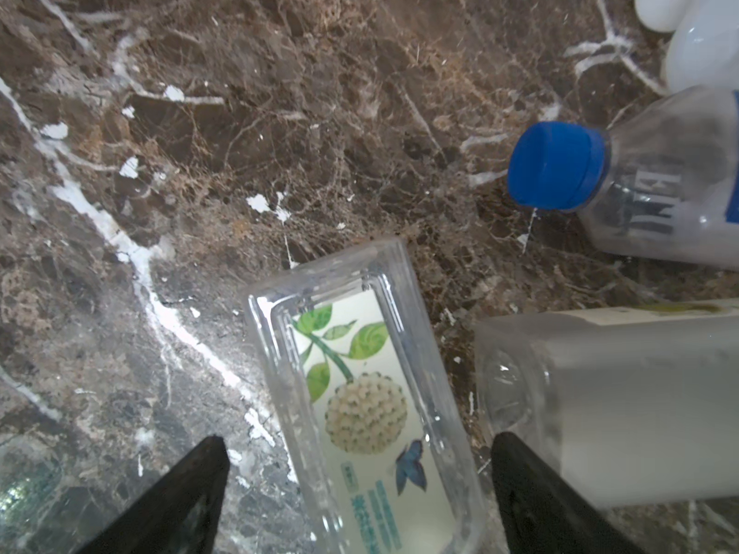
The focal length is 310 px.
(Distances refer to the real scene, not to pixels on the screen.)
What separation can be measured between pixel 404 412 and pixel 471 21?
0.563 ft

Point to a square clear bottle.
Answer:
[362, 383]

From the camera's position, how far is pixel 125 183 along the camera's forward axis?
14.3cm

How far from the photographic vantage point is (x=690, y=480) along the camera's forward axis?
9.9cm

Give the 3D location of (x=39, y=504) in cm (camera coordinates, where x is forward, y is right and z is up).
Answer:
(14.1, -15.6, -10.1)

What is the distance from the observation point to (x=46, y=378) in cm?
14.1

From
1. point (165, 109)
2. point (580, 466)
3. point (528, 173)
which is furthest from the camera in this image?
point (165, 109)

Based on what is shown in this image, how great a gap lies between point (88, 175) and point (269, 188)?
0.281 ft

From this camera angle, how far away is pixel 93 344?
143 millimetres

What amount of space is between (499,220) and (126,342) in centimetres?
18.7

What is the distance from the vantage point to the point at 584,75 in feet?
0.514

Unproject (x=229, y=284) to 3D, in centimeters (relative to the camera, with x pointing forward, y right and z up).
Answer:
(14.6, -6.7, -0.3)

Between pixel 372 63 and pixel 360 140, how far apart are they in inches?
1.41

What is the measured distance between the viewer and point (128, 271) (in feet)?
0.471

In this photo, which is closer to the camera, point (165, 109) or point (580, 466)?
point (580, 466)

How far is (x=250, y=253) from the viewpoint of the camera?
147 mm

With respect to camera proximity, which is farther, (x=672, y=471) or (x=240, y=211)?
(x=240, y=211)

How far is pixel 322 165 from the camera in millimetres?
149
